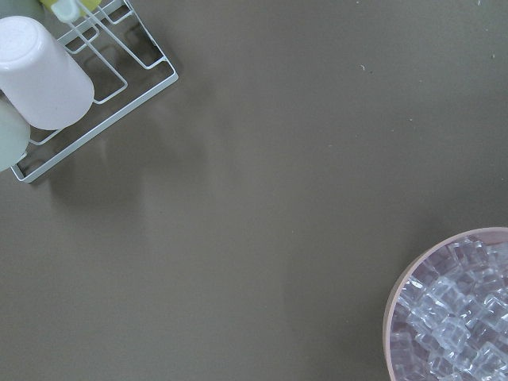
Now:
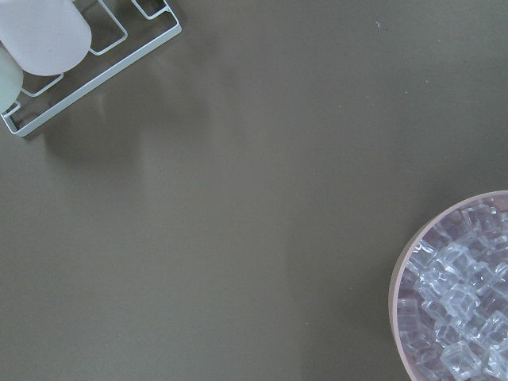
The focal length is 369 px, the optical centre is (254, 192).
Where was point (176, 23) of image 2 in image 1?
[173, 72]
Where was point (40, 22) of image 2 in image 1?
[47, 84]
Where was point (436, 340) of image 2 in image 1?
[431, 371]
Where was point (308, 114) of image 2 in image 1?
[300, 154]
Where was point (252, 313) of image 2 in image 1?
[252, 349]
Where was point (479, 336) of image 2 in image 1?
[472, 367]
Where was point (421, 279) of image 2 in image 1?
[412, 313]
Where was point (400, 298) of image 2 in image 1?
[394, 332]
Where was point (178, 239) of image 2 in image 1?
[179, 277]
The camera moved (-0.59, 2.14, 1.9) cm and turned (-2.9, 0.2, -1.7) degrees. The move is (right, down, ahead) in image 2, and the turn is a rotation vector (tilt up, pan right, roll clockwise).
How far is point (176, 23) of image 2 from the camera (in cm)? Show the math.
In image 1: (173, 72)
Lens distortion: small
With the camera's turn undone = (173, 72) rotated by (2.9, -0.2, 1.7) degrees = (174, 48)
Parallax in y = 48 - 23 = 25 px
Pixels from centre = 48 - 192 = -144 px
Depth = (focal length × move down - pixels from centre × move ahead) / parallax = (369 × 2.14 - (-144) × 1.9) / 25 = (789.66 - (-273.6)) / 25 = 1063.26 / 25 = 42.5 cm
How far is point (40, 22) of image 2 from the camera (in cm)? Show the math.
In image 1: (47, 84)
Lens distortion: small
With the camera's turn undone = (47, 84) rotated by (2.9, -0.2, 1.7) degrees = (45, 57)
Parallax in y = 57 - 22 = 35 px
Pixels from centre = 57 - 192 = -135 px
Depth = (focal length × move down - pixels from centre × move ahead) / parallax = (369 × 2.14 - (-135) × 1.9) / 35 = (789.66 - (-256.5)) / 35 = 1046.16 / 35 = 29.9 cm
